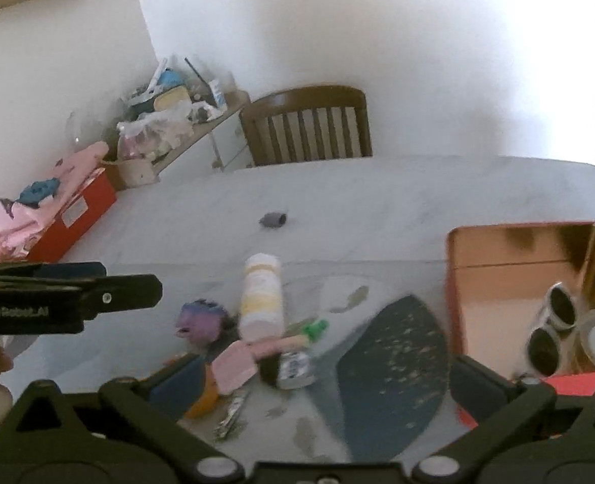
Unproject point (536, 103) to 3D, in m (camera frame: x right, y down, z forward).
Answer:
(0.787, -0.488, 1.023)

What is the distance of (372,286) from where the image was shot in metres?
0.41

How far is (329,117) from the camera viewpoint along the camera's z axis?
124.5cm

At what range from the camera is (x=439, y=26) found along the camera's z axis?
1.00m

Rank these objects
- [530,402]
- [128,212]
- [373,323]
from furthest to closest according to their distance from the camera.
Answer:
1. [128,212]
2. [373,323]
3. [530,402]

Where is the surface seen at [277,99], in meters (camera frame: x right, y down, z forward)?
(-0.076, -0.497, 1.249)

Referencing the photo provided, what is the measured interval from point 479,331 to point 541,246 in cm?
11.8

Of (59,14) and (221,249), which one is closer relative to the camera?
(221,249)

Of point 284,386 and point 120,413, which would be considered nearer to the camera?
point 120,413

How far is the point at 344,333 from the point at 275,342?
0.07 meters

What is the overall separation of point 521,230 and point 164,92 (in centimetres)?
114.1

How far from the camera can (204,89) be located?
122.6cm

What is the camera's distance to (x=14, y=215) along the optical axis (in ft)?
1.86

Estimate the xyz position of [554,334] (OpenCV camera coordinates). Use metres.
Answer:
(0.214, 0.074, 0.254)

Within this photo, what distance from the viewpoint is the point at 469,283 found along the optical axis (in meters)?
0.37

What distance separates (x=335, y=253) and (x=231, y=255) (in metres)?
0.15

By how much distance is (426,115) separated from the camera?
3.898ft

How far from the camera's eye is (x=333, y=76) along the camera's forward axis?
3.960 feet

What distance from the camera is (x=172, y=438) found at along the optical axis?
0.06 m

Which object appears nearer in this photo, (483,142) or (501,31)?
(501,31)

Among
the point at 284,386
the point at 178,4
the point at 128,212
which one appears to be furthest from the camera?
the point at 178,4

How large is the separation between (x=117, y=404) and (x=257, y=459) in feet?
0.79

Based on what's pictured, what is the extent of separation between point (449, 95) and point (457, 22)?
0.26m
